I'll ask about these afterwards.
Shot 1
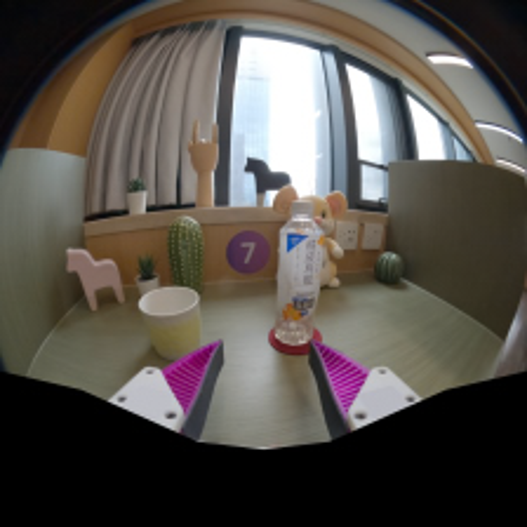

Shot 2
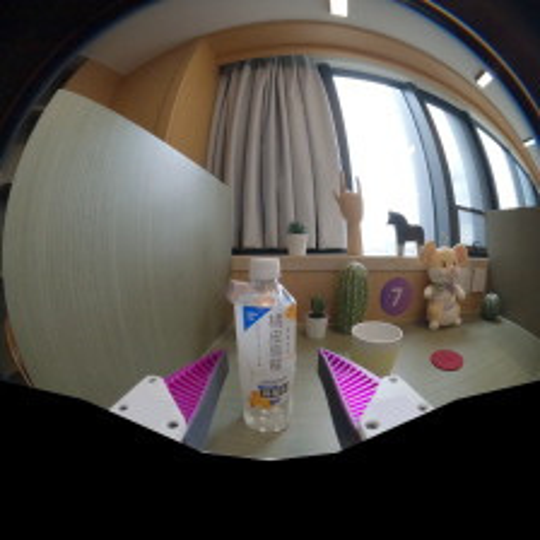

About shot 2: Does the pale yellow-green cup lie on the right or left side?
right
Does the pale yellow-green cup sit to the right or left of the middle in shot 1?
left
